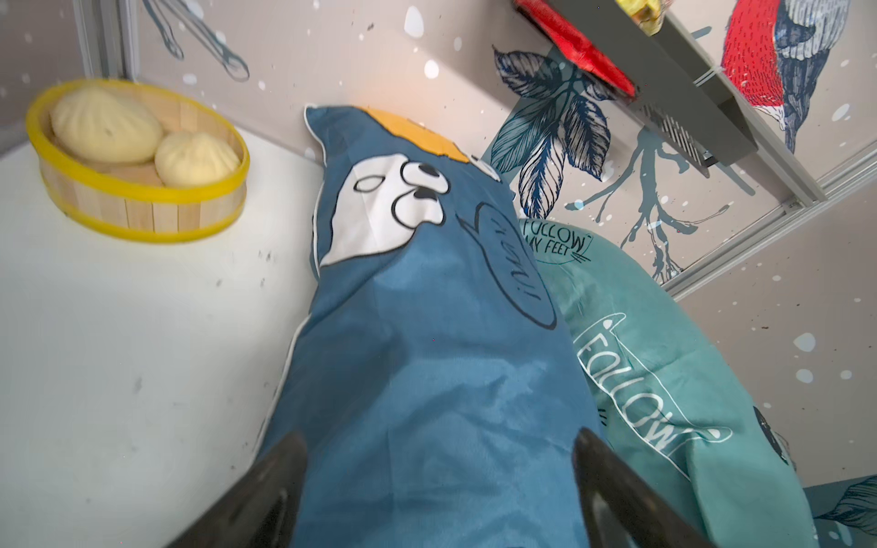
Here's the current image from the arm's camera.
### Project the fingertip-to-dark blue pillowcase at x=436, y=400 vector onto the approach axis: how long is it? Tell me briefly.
Looks like 75mm.

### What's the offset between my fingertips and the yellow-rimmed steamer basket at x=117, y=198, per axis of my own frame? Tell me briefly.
278mm to the left, 19mm up and 202mm forward.

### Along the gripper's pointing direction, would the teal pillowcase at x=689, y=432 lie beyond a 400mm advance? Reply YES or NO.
NO

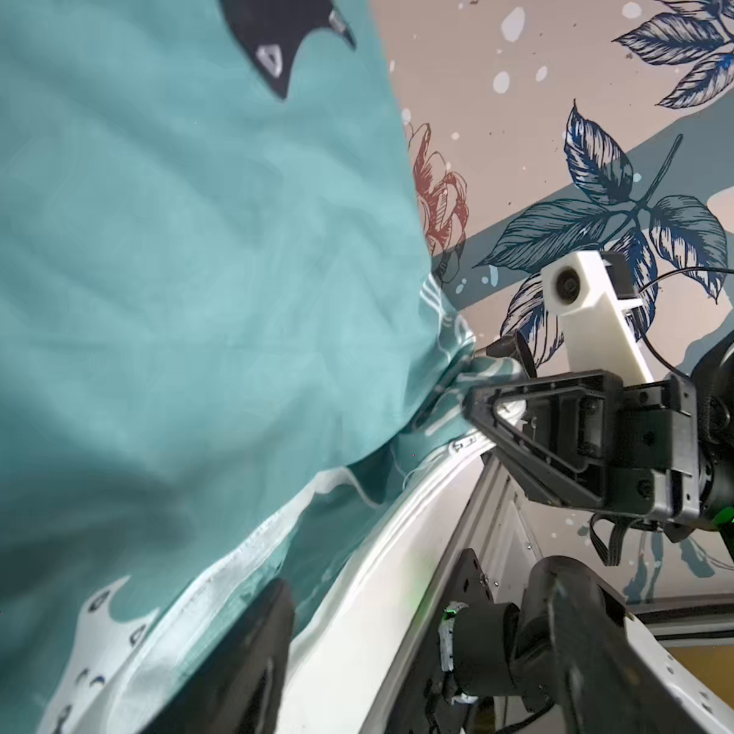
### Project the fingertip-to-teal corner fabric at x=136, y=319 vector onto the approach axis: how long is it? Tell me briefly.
Looks like 14mm.

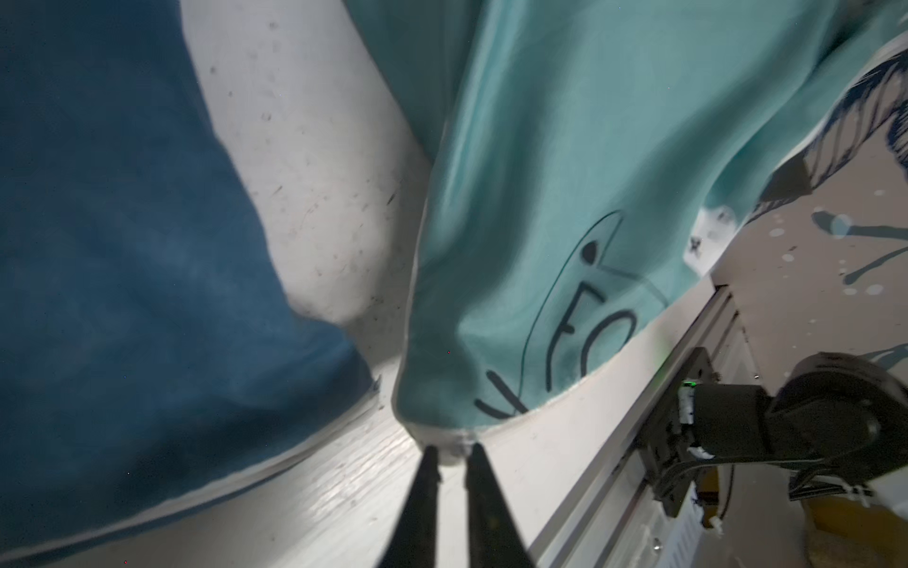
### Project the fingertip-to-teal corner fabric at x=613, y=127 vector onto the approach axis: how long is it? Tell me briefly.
Looks like 70mm.

